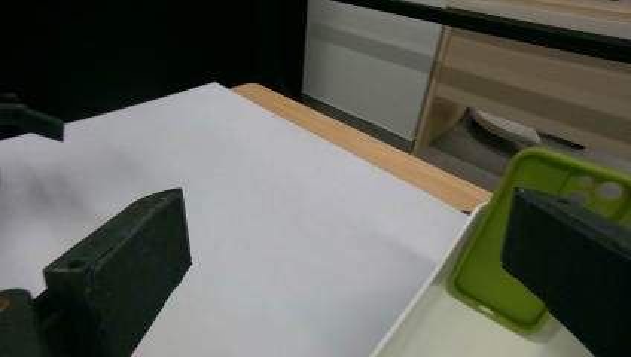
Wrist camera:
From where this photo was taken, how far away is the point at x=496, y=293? The camera is separated from the point at x=496, y=293 by 0.28m.
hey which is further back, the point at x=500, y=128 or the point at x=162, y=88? Between the point at x=162, y=88 and the point at x=500, y=128, the one that lies farther from the camera is the point at x=500, y=128.
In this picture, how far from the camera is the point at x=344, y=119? The distance from the camera to the point at x=344, y=119 is 1.83m.
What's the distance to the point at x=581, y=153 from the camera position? The picture puts the point at x=581, y=153 at a depth of 1.66m.
